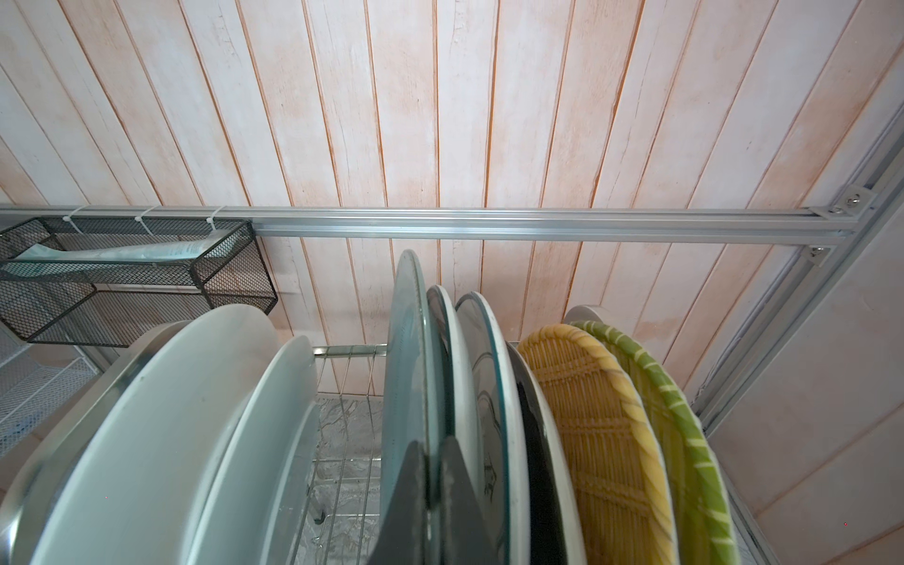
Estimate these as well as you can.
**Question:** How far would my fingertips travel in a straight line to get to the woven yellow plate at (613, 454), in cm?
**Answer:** 9.4

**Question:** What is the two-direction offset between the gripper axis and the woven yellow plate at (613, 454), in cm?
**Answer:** right 7.9, then down 4.0

